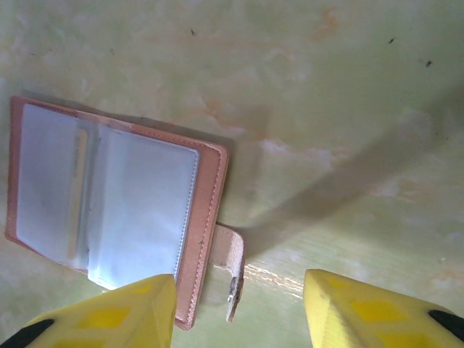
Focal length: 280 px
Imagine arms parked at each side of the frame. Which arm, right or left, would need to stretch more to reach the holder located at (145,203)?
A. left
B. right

B

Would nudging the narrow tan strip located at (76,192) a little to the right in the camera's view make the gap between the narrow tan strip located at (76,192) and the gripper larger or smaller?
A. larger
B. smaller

B

